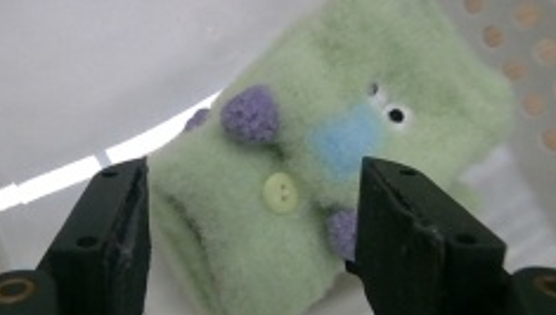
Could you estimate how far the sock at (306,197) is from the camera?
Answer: It's about 14.6 cm away.
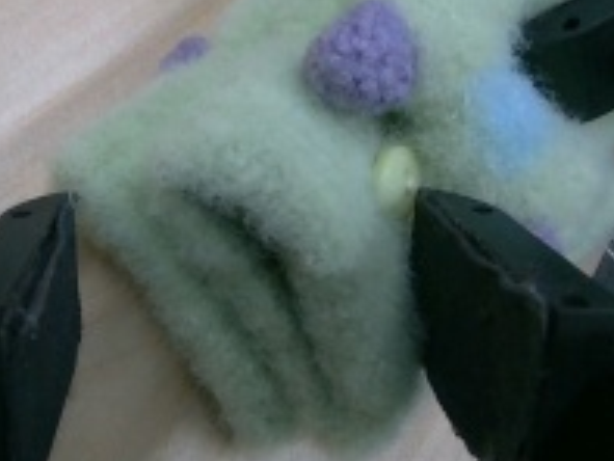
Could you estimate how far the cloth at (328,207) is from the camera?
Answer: It's about 10.6 cm away.
